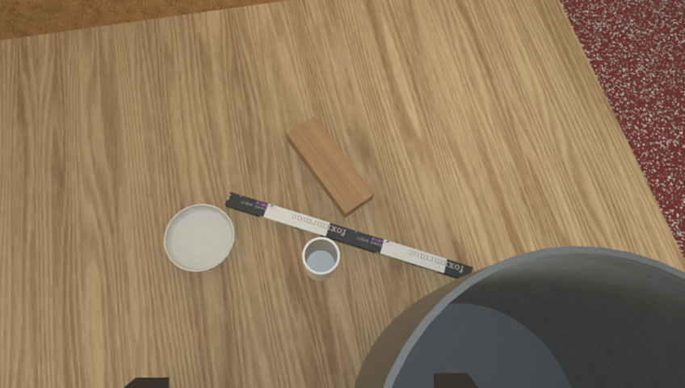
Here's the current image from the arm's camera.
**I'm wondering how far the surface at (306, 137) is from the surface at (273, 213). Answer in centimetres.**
approximately 8.1 centimeters

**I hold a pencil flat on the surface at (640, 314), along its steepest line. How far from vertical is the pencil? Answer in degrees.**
approximately 2°

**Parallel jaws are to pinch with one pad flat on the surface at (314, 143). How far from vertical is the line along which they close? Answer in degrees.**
approximately 0°

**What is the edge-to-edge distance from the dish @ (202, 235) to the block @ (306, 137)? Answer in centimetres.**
approximately 8.9 centimeters

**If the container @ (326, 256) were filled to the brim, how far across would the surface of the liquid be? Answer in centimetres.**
approximately 2.7 centimeters

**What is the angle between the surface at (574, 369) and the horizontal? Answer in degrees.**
approximately 81°

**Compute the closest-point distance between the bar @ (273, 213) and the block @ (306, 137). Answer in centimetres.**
approximately 1.0 centimeters

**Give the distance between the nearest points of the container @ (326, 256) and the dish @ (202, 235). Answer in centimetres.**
approximately 6.7 centimeters

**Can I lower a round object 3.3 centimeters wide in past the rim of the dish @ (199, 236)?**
yes

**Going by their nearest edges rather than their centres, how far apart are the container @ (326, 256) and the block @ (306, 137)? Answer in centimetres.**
approximately 3.5 centimeters

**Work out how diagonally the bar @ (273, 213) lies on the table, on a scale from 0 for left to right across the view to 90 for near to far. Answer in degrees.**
approximately 17°

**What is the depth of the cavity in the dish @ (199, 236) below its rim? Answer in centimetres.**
approximately 0.8 centimeters

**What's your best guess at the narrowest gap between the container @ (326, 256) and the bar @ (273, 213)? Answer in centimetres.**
approximately 1.1 centimeters

